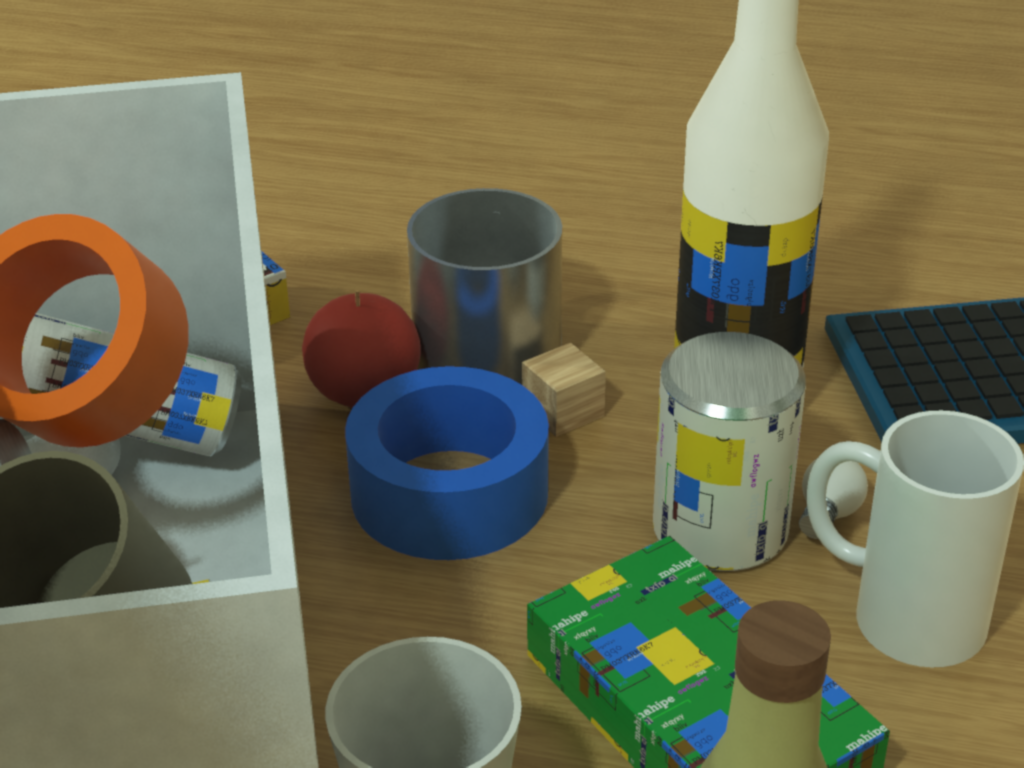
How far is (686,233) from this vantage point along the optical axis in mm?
954

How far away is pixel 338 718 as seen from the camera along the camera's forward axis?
72.8 cm

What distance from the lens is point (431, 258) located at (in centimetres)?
99.5

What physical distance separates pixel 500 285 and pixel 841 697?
320 millimetres

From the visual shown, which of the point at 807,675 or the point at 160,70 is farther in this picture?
the point at 160,70

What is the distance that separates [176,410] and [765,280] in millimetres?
328

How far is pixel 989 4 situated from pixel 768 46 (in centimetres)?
68.9

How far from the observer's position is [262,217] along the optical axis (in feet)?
4.004

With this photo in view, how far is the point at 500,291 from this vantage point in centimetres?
99.4

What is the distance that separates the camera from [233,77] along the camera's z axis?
0.911 metres

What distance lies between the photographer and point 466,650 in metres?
0.747

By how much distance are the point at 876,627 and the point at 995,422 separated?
0.191 m

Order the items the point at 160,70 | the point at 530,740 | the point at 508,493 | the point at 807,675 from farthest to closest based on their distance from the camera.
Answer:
the point at 160,70 → the point at 508,493 → the point at 530,740 → the point at 807,675

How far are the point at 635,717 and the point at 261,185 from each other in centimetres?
59.8

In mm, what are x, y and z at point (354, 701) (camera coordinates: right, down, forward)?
(-68, 136, 744)

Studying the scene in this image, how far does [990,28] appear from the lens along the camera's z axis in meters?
1.454

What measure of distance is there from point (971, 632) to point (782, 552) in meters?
0.117

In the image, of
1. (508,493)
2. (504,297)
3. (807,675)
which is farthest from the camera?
(504,297)

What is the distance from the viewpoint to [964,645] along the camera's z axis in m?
0.862

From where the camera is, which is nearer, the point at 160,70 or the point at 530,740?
the point at 530,740

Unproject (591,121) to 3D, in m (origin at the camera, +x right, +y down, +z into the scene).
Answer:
(0.061, -0.202, 1.329)

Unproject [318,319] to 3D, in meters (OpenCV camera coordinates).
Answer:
(-0.114, -0.038, 1.017)

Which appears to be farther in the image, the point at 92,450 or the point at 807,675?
the point at 92,450
